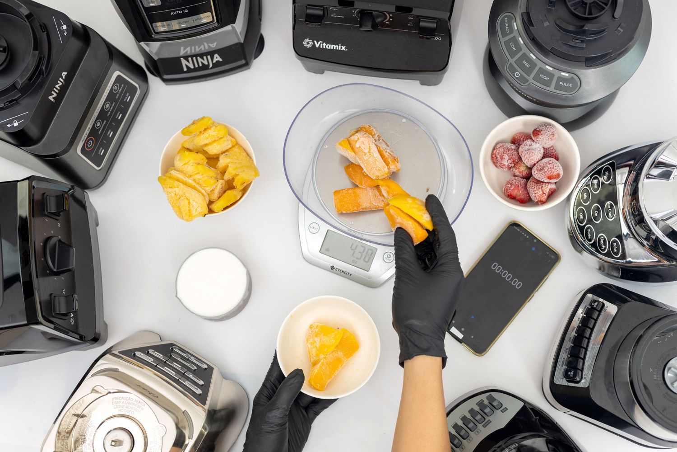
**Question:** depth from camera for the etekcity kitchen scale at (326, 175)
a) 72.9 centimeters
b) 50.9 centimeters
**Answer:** a

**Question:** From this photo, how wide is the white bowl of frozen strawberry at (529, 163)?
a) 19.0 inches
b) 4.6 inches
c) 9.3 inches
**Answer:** b

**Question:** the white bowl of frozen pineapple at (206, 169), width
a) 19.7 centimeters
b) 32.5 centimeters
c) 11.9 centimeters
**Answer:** c

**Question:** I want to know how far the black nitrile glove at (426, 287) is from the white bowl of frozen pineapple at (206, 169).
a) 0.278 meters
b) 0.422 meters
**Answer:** a

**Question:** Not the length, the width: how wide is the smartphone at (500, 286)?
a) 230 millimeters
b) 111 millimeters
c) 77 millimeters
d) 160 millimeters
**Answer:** c

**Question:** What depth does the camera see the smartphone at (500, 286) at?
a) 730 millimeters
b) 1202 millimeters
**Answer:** a

